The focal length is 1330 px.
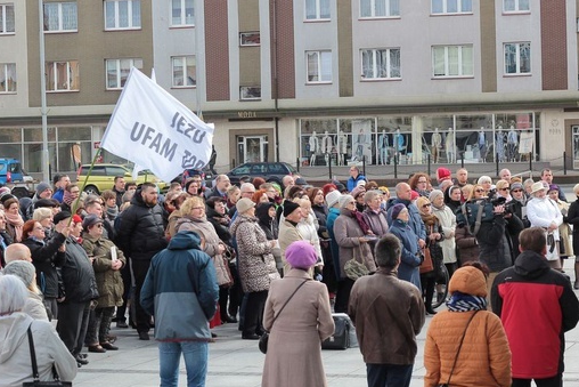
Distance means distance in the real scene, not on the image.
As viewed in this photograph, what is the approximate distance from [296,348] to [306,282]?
50 cm

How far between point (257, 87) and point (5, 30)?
12421 millimetres

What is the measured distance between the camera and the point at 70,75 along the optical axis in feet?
205

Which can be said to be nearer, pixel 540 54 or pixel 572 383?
pixel 572 383

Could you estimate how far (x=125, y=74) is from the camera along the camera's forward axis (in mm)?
60522

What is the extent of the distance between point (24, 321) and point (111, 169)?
46190 mm

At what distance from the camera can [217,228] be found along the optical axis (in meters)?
17.9

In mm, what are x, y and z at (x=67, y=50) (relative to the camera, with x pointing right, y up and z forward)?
(-10433, 6708, 62351)

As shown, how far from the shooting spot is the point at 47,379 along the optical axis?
305 inches

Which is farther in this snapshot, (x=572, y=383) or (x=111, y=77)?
(x=111, y=77)

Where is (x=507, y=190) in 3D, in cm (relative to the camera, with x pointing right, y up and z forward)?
(330, 5, 2020)

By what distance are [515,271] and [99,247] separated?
770 centimetres

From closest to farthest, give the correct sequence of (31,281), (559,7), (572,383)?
1. (31,281)
2. (572,383)
3. (559,7)

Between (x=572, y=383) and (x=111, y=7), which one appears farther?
(x=111, y=7)

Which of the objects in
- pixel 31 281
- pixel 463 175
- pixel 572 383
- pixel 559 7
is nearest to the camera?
pixel 31 281

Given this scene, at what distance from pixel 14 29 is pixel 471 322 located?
56801 millimetres

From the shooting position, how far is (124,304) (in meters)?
19.0

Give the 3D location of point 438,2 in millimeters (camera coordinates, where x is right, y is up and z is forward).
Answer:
(6580, 8425, 59192)

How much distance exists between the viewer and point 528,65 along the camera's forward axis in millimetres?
58843

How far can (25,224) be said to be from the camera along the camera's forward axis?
1370cm

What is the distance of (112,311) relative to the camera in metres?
16.6

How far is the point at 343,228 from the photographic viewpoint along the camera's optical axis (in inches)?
697

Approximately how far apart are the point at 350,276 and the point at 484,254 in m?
2.15
